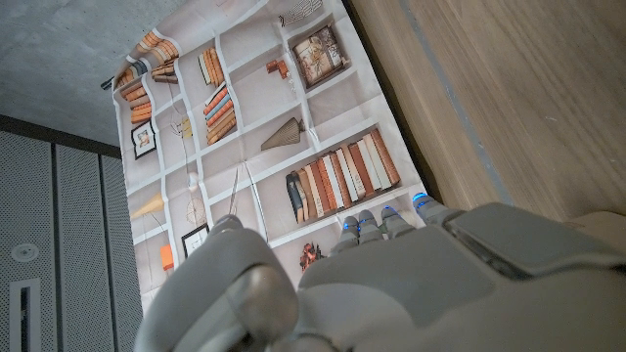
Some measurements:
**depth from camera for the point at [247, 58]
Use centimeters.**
65cm

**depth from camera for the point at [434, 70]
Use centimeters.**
29cm

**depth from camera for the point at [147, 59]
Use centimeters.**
76cm

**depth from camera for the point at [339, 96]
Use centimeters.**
55cm

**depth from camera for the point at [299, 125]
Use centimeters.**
57cm

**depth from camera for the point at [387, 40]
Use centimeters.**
43cm

